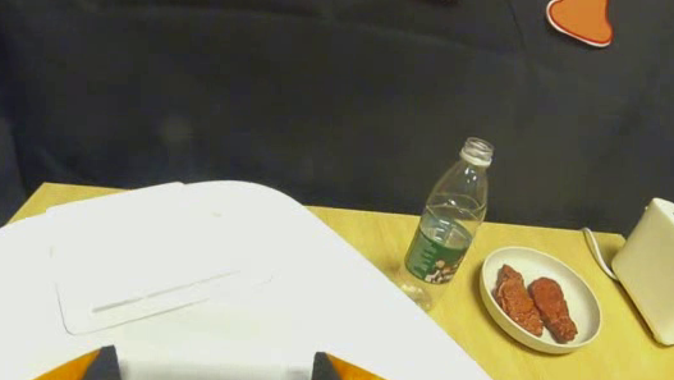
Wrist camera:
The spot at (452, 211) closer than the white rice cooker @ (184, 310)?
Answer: no
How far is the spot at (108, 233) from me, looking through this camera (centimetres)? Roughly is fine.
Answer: I'd say 19 cm.
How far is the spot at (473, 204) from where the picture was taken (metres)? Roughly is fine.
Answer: Roughly 0.38 m from the viewpoint.
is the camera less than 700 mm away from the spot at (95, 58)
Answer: yes
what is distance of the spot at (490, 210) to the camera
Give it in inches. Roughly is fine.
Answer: 27 in or so.
